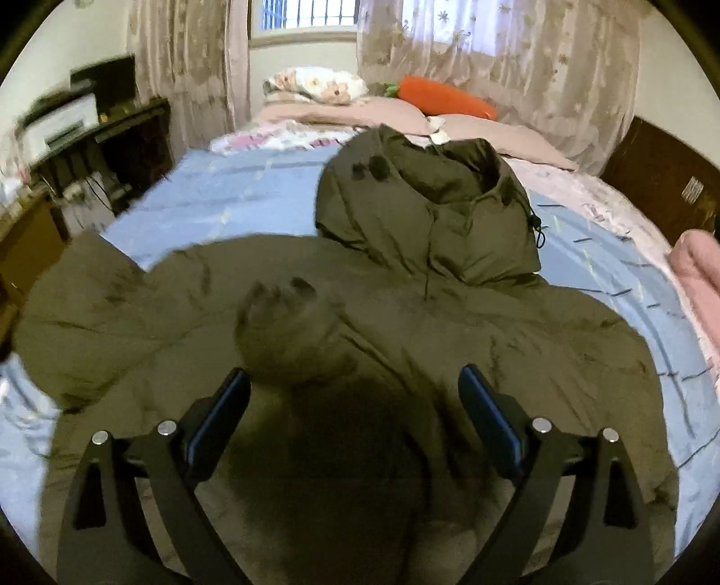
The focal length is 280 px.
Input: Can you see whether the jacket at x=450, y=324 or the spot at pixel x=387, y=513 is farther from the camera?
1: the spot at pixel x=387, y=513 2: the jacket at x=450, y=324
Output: 2
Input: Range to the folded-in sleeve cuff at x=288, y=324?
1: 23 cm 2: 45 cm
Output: 1
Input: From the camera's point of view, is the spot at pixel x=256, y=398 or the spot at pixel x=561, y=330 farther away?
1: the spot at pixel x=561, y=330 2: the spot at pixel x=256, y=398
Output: 1
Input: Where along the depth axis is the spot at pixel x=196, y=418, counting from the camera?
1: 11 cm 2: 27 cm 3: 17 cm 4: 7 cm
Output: 4
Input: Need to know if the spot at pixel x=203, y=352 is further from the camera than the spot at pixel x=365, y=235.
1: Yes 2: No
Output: 2
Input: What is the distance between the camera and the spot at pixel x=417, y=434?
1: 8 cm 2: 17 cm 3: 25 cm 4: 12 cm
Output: 2
